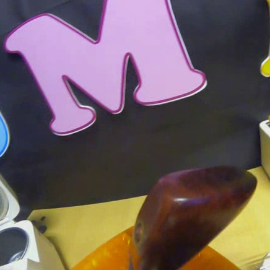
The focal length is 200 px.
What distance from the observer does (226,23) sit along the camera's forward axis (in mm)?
321

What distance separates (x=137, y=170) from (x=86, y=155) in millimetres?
147

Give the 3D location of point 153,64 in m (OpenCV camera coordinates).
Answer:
(0.034, -0.157, 0.366)

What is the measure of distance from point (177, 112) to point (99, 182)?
12.63 inches

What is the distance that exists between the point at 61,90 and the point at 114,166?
0.867 ft

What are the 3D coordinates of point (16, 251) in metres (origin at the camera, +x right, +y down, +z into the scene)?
(-0.320, 0.338, 0.368)

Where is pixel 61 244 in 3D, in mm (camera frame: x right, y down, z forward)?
(-242, 393, 517)

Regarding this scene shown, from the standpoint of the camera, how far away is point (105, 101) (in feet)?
1.331

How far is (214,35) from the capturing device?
13.34 inches

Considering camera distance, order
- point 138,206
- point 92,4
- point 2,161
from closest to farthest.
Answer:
point 92,4, point 2,161, point 138,206

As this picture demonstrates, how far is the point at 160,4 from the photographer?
296mm

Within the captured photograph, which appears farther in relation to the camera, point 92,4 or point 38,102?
point 38,102

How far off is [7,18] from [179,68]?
1.293 ft

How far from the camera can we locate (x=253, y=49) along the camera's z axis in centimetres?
35.6

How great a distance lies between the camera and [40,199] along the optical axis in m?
0.633

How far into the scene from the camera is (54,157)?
1.621 feet

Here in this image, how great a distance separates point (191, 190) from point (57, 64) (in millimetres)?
389

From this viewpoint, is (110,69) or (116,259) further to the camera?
(110,69)

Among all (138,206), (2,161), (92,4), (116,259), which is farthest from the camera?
(138,206)

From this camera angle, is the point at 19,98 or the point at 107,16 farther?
the point at 19,98

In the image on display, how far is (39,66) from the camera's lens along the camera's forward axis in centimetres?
35.2

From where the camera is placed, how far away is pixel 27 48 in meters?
0.328

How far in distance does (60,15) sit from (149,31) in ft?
0.581
